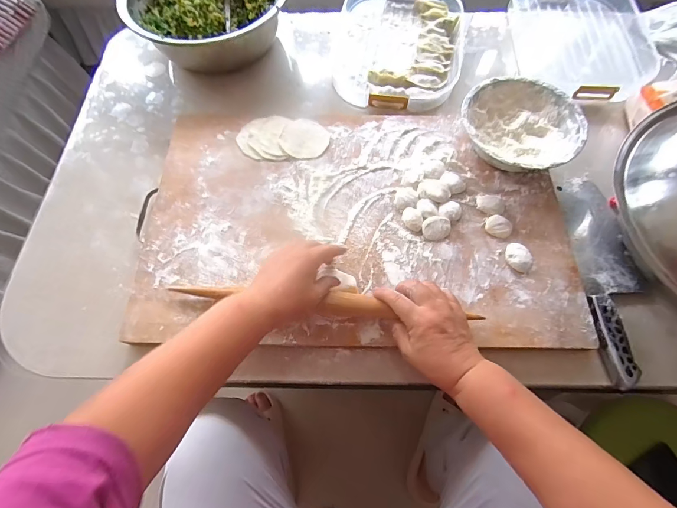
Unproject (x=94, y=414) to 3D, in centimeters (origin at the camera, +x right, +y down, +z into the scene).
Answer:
(-16.2, 10.6, 22.9)

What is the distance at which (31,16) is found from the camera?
2.814 feet

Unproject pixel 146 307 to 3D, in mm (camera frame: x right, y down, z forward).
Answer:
(-240, 66, 430)

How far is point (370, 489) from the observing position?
0.751 m

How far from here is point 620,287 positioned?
0.440 m

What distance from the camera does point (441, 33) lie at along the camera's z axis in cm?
62.0

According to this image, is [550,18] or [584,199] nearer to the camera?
[584,199]

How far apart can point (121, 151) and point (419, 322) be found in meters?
0.528

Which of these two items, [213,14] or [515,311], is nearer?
[515,311]

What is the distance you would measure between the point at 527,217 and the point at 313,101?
388mm

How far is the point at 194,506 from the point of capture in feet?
1.212

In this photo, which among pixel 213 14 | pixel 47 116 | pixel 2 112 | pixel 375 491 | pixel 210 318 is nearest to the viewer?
pixel 210 318

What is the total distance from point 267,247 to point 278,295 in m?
0.140

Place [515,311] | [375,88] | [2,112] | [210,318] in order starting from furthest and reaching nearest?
[2,112] > [375,88] > [515,311] > [210,318]

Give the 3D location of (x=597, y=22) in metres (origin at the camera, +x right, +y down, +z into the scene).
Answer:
(0.480, -0.431, 0.642)

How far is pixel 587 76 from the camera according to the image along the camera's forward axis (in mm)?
600

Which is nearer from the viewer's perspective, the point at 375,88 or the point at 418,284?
the point at 418,284

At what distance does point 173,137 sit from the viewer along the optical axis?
1.751 ft

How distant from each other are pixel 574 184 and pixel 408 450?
0.621 m

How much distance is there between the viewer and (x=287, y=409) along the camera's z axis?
81.5 cm

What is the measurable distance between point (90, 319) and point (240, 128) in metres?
0.341

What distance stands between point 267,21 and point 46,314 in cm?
52.9

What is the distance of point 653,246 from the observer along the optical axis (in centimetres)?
39.4
